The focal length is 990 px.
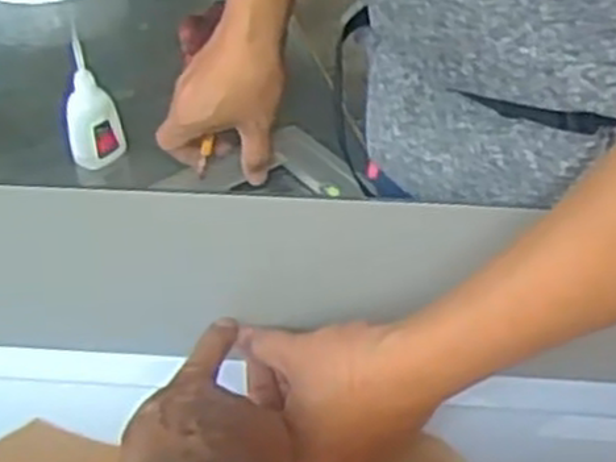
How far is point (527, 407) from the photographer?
60.5cm

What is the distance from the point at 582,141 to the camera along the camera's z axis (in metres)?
0.505

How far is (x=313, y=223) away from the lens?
54.0 cm

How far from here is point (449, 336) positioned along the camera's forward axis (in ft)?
1.537

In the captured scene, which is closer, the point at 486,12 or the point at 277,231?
the point at 486,12

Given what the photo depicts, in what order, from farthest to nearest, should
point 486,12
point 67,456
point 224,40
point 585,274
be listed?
1. point 224,40
2. point 67,456
3. point 486,12
4. point 585,274

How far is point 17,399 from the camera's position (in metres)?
0.643

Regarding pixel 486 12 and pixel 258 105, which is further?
pixel 258 105

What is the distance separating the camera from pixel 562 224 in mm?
426

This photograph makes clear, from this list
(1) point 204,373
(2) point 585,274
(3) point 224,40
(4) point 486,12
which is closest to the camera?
(2) point 585,274

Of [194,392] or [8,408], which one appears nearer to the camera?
[194,392]

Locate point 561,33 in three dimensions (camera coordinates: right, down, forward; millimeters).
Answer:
(119, -93, 458)

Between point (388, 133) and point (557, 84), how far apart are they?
0.157 meters

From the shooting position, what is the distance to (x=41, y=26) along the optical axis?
3.248ft

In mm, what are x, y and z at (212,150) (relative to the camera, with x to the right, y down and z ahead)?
(-74, -62, 781)

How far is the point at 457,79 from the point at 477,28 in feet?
0.136

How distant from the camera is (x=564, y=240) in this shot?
16.63 inches

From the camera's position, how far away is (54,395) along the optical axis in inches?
25.09

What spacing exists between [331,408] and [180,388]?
0.251ft

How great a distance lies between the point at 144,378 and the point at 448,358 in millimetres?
229

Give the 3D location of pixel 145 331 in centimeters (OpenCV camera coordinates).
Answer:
(-9.7, 6.0, 60.6)

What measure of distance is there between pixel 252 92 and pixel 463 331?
1.019 feet

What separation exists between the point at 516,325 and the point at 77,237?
0.258 meters
